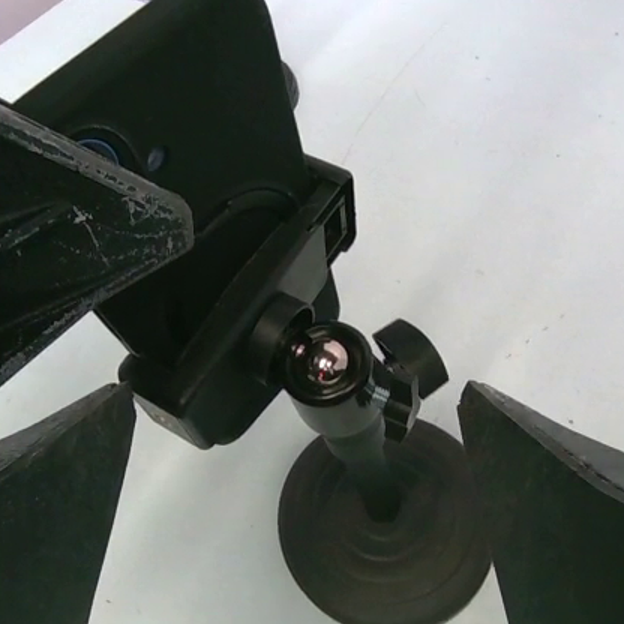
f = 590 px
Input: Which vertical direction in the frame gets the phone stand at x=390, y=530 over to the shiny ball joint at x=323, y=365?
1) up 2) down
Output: 1
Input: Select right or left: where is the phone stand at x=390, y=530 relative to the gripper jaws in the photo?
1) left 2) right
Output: 2
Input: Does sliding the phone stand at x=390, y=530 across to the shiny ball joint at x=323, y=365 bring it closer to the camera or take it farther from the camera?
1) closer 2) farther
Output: 1
